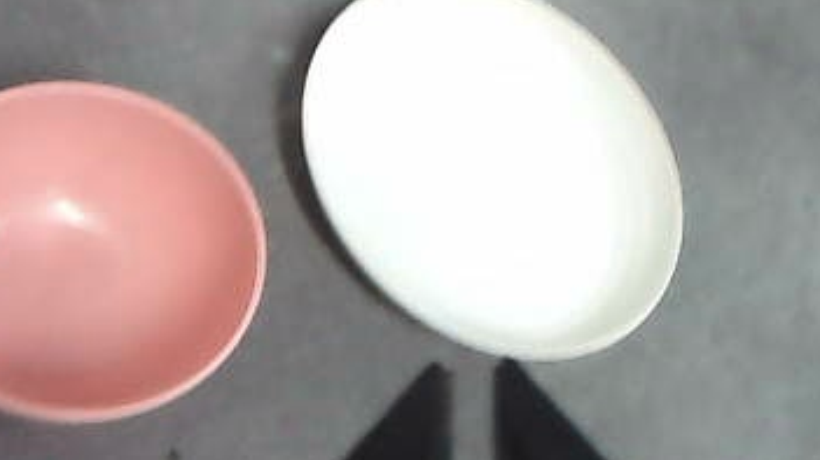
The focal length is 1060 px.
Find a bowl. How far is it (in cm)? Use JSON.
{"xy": [71, 246], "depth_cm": 40.1}
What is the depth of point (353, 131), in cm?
48.3
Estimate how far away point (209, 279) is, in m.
0.392
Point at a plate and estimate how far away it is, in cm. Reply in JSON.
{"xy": [489, 162], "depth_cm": 52.0}
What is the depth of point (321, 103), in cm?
47.2
